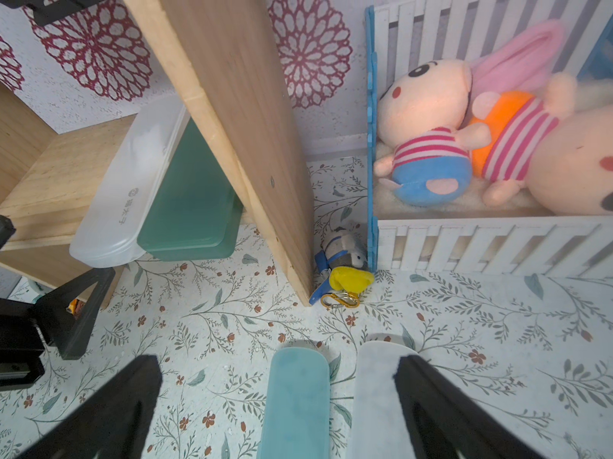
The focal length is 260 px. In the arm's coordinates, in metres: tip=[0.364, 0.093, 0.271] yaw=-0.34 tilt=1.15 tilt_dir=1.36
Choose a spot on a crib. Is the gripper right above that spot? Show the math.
Crib: at (515, 240)
Spot straight below the gripper: (342, 418)
Gap right in the picture ~ 0.205 m
Gap up in the picture ~ 0.137 m
Picture right, in the arm's axes = (cos(yaw), sin(yaw)) = (cos(-0.34), sin(-0.34)) = (0.943, -0.333)
Picture up, in the arm's axes = (-sin(yaw), cos(yaw)) = (0.333, 0.943)
Move = gap right * picture right + gap up * picture up = 0.205 * (0.943, -0.333) + 0.137 * (0.333, 0.943) = (0.239, 0.061) m
Target = tip + move = (0.364, 0.093) + (0.239, 0.061) = (0.603, 0.154) m
Length of the move = sqrt(0.239**2 + 0.061**2) = 0.247 m
Lined up (within 0.02 m)? 0.247 >= 0.02, so no
